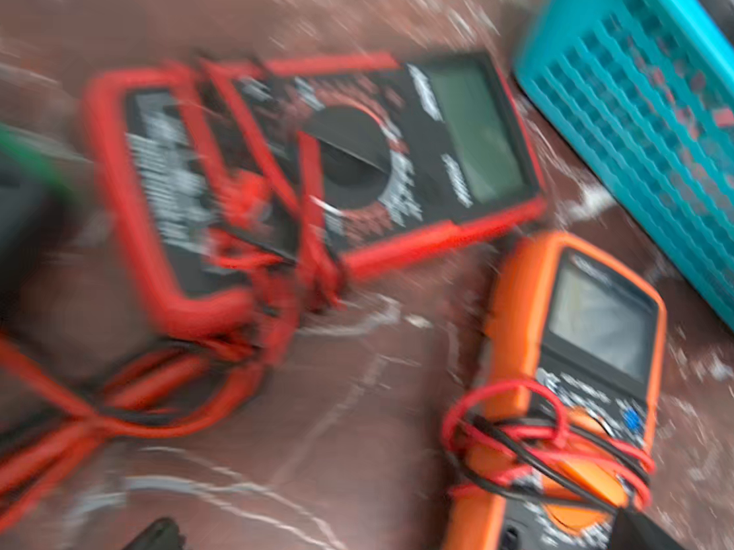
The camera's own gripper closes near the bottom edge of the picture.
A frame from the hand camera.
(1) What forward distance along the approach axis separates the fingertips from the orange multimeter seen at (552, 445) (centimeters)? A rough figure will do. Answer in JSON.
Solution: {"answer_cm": 6}
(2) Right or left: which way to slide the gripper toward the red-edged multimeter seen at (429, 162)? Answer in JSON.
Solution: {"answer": "right"}
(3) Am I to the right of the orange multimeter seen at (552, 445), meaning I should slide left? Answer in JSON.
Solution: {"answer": false}
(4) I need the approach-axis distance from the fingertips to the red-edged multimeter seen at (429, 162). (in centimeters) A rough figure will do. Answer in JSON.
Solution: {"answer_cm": 13}
